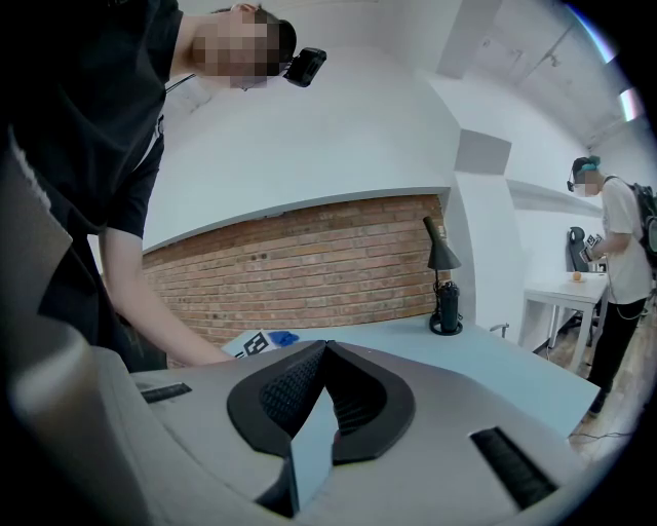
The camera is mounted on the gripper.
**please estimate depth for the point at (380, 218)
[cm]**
about 80.8 cm

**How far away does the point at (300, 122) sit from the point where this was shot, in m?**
about 0.690 m

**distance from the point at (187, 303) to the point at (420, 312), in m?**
about 1.638 m

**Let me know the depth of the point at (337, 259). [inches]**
about 32.6 in

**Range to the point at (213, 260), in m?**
about 0.906 m

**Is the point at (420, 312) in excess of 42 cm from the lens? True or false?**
true

